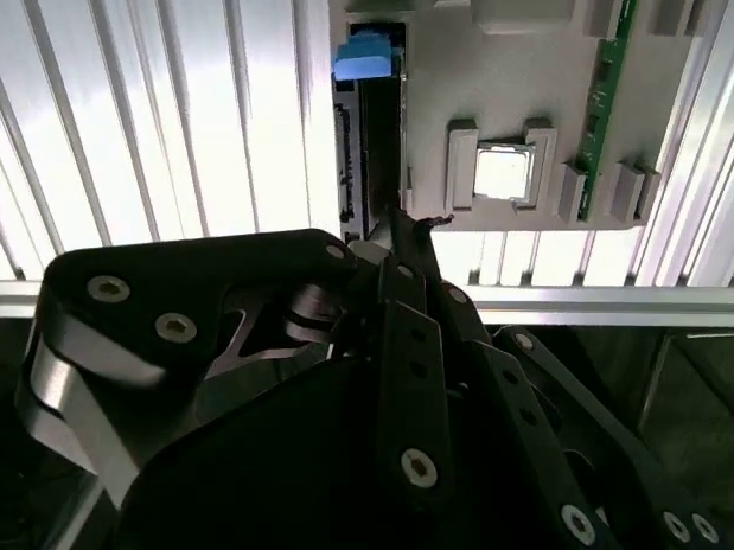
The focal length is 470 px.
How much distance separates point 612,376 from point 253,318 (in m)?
1.473

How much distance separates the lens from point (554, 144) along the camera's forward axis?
0.940 ft

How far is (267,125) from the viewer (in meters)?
0.303

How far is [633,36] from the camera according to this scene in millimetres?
263

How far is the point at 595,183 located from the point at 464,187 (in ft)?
0.257

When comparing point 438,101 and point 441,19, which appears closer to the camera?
point 441,19

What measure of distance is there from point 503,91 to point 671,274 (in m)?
0.194

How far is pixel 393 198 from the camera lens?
0.164 meters

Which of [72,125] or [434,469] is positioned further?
[72,125]

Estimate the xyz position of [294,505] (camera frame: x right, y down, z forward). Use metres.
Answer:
(-0.009, 0.030, 0.060)

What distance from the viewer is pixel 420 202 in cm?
31.9

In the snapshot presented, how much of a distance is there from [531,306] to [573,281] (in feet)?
0.119

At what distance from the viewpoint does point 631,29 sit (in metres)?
0.239

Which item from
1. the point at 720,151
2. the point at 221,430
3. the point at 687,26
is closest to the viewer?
the point at 221,430

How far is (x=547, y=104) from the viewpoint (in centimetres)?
28.4

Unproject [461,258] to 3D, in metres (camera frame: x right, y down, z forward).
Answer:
(0.070, -0.012, 0.349)

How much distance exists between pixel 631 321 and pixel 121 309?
39.0 centimetres

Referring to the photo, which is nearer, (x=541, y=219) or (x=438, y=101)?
(x=438, y=101)

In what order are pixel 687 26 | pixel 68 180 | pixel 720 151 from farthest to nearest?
pixel 68 180, pixel 720 151, pixel 687 26

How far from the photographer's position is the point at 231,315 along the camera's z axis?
0.095 m

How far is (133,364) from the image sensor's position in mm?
68

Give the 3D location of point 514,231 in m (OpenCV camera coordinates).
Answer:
(0.105, -0.031, 0.335)

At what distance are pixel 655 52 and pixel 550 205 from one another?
104 millimetres
